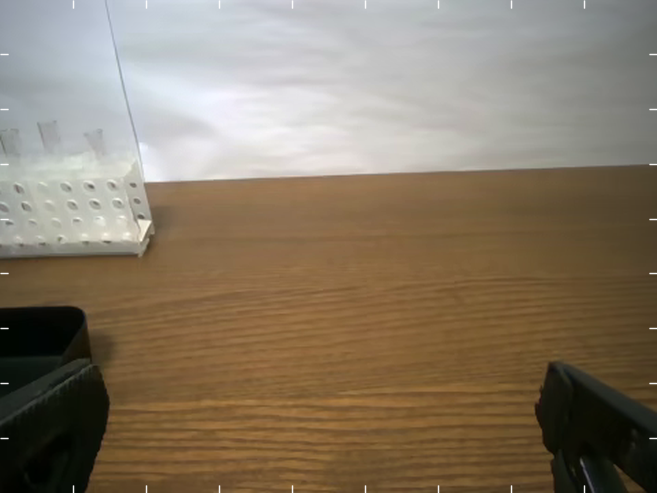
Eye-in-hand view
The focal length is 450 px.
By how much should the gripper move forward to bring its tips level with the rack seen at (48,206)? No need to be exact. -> roughly 30 cm
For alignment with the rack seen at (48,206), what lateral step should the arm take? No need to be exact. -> left 29 cm
